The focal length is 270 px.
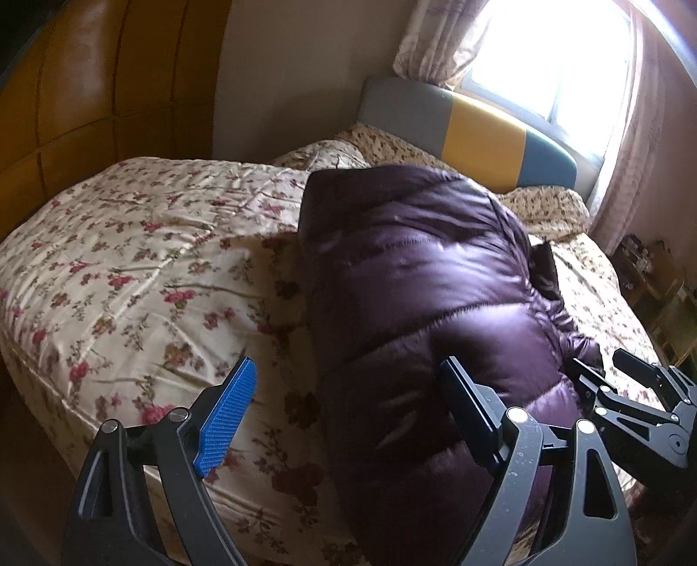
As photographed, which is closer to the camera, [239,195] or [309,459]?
[309,459]

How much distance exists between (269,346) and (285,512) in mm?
120

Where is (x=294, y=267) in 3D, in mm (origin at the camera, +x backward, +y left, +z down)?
(-269, 54, -25)

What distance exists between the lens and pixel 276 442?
0.470 ft

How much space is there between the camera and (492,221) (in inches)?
7.83

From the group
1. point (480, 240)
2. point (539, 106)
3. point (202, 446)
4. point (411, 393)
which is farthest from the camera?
point (539, 106)

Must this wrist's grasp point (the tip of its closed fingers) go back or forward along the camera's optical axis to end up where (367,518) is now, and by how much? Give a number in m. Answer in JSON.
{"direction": "back", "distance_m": 0.041}

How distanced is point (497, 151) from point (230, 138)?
1471 mm

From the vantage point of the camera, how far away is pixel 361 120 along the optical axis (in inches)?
36.75

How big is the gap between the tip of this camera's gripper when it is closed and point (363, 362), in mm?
9

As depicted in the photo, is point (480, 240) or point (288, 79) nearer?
point (480, 240)

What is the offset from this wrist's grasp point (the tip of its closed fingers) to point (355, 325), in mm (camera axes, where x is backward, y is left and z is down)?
(-18, -5, -16)

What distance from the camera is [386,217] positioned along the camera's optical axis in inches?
8.12

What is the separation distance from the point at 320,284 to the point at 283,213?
0.210 metres

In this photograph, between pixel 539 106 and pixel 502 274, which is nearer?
pixel 502 274

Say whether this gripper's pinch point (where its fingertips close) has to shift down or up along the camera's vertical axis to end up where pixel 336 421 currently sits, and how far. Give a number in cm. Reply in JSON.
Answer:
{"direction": "down", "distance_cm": 3.3}

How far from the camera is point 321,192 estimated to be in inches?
10.47

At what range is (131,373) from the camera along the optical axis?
14.5cm

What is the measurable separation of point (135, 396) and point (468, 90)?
1605 mm

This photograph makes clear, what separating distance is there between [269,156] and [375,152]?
29.81 inches

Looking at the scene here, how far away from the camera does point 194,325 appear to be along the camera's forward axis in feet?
0.630

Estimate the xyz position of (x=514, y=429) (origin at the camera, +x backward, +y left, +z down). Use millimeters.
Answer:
(-62, -50, 42)

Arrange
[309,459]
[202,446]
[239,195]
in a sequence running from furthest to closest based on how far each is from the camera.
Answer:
[239,195] → [309,459] → [202,446]

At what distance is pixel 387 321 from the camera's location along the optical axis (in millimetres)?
142

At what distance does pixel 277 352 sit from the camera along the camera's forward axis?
192mm

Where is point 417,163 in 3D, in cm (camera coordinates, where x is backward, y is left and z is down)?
(-94.1, -27.3, -49.9)

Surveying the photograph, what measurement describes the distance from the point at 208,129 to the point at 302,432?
5.886ft
